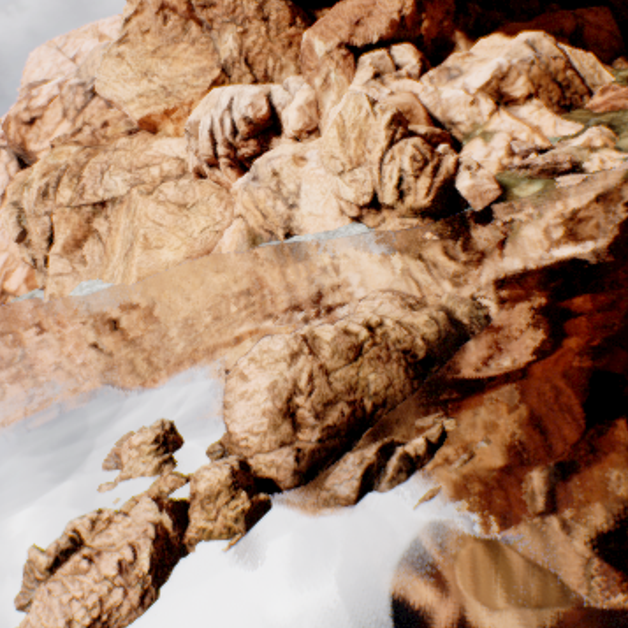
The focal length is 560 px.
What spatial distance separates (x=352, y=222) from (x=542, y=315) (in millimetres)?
22318

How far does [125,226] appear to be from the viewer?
5195 centimetres

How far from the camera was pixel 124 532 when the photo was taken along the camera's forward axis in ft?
39.7

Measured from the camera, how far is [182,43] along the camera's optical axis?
52558 mm

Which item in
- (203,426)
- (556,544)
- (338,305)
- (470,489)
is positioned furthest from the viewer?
(338,305)

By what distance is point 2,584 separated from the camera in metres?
12.9

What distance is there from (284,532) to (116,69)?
192ft

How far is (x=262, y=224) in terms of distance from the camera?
43540 millimetres

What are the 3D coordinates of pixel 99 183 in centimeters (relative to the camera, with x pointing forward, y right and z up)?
(5542, -2261, 1365)

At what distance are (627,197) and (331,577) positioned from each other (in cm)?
2196

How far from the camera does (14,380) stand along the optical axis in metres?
29.0

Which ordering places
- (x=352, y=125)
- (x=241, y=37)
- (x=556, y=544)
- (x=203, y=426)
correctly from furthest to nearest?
(x=241, y=37) > (x=352, y=125) > (x=203, y=426) > (x=556, y=544)

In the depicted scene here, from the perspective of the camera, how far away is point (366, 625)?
9517mm

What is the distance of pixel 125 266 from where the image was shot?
163 feet

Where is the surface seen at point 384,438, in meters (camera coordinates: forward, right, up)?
(13.90, 1.49, -2.72)

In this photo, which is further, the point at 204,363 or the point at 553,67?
the point at 553,67

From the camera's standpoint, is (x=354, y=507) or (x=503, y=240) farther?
(x=503, y=240)

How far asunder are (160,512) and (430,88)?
3463cm

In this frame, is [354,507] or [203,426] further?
[203,426]

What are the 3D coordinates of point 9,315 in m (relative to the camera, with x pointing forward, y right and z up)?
(52.93, -30.30, -0.26)

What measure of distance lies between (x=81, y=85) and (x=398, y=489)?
2980 inches

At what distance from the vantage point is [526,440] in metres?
12.4

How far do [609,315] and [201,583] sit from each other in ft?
39.9
